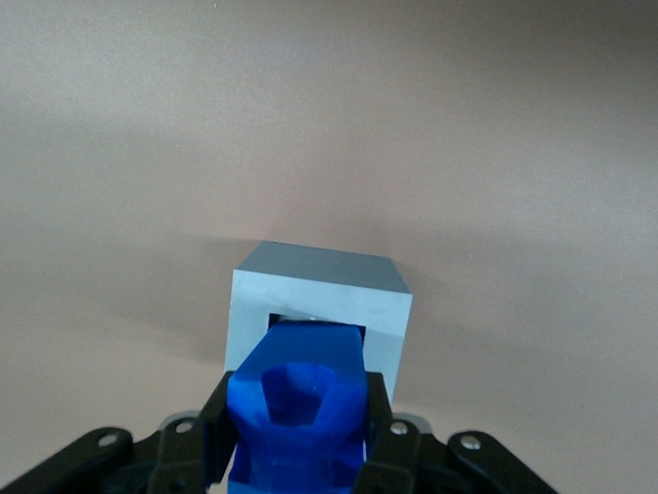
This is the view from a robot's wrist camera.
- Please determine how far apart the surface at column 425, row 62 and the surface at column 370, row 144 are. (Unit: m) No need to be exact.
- 0.06m
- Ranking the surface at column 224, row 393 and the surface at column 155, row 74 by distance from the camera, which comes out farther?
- the surface at column 155, row 74
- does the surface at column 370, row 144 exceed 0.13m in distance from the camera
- yes
